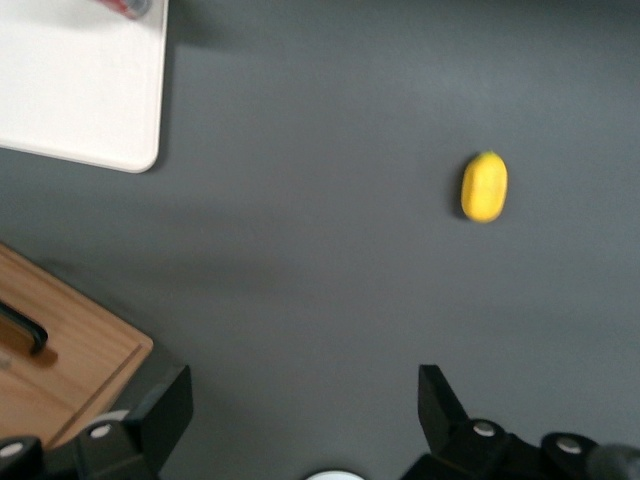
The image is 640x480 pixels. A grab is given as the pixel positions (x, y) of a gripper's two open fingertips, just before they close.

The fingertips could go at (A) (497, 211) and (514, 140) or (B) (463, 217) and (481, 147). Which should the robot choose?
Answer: B

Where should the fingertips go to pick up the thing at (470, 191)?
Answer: [[450, 178], [509, 195]]

